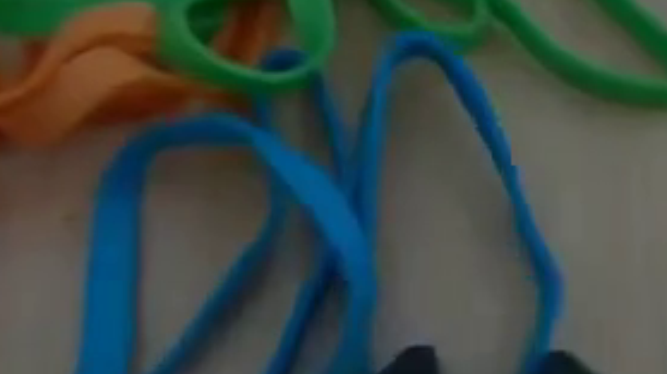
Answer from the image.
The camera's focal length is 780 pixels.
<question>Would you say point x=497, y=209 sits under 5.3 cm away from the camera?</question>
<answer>no</answer>
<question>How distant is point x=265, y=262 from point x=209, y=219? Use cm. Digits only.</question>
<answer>1.1</answer>
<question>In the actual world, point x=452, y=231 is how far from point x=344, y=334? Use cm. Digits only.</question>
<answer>2.3</answer>
